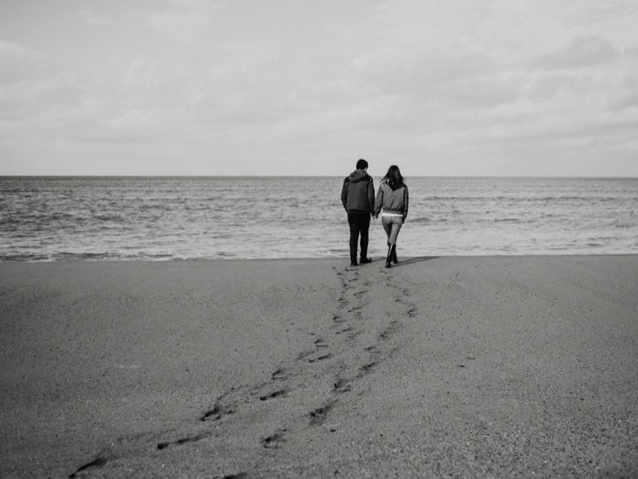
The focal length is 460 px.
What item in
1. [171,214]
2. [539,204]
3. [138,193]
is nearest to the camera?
[171,214]

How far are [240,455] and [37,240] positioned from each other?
51.1ft

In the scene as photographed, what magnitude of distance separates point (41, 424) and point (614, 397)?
442 cm

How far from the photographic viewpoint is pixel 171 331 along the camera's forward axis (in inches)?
215

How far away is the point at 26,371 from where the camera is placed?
174 inches

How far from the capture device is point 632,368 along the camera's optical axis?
4.14 m

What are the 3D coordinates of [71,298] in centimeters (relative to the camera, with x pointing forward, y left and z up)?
(663, 349, -83)

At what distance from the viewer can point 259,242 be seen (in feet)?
51.0

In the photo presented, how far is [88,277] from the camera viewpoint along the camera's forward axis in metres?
7.83

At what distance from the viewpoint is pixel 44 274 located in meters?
7.95

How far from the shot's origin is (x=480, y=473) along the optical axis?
2.70 meters

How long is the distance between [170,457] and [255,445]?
1.74 ft

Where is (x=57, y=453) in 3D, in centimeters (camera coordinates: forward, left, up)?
(306, 170, -139)

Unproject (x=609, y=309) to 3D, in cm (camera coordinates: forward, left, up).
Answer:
(593, -385, -93)

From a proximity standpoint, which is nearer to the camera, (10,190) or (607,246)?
(607,246)

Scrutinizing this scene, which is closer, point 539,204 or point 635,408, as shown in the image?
point 635,408

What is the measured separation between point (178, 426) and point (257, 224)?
61.0 feet

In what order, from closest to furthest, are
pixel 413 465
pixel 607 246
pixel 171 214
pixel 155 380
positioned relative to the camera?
pixel 413 465 < pixel 155 380 < pixel 607 246 < pixel 171 214

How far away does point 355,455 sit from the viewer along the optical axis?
2886 millimetres

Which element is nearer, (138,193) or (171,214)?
(171,214)

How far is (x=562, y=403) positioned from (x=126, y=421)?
10.9 feet

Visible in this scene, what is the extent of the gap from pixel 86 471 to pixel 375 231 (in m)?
15.2

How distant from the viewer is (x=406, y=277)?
26.5ft
